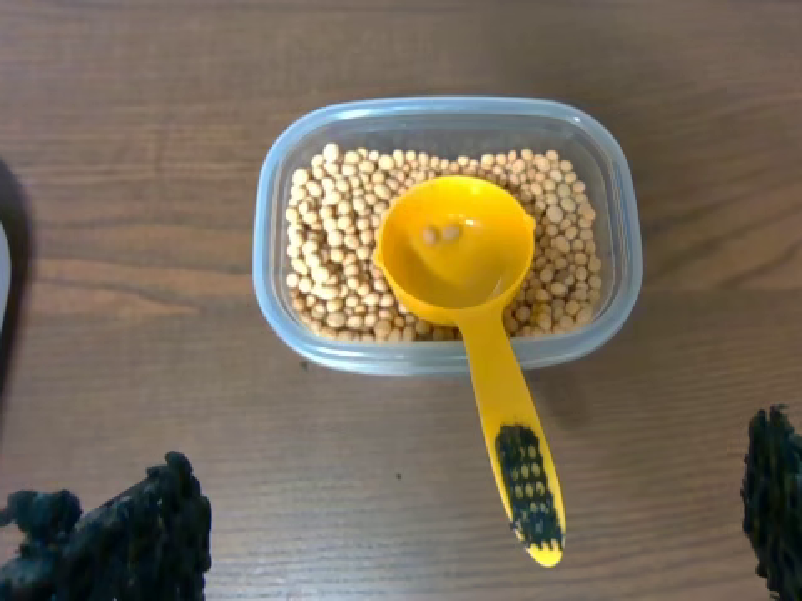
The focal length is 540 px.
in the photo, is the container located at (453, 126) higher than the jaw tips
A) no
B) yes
B

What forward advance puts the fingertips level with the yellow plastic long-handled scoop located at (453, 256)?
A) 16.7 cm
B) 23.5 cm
A

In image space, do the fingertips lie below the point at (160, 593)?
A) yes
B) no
B

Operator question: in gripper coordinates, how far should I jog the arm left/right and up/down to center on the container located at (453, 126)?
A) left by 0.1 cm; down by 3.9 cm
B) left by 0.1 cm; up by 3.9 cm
B

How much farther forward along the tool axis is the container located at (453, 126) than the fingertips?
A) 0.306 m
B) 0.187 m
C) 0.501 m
B

